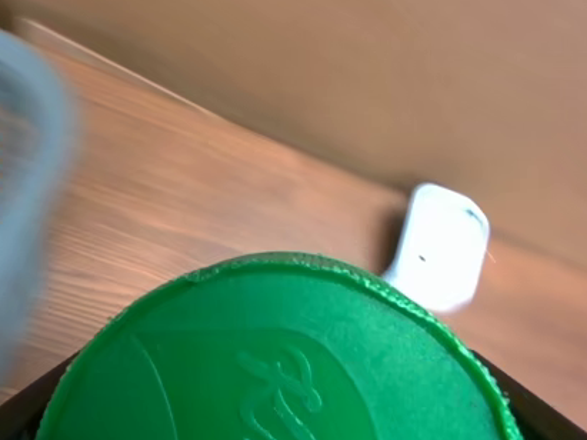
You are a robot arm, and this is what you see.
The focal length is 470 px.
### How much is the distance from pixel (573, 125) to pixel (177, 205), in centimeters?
About 44.3 cm.

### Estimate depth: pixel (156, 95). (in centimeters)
I'd estimate 61.9 cm.

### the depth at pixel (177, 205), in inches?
22.1 in from the camera.

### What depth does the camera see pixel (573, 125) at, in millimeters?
It's 480 mm away.

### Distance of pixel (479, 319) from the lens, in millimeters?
About 625 mm from the camera.

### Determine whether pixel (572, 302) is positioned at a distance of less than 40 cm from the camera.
No

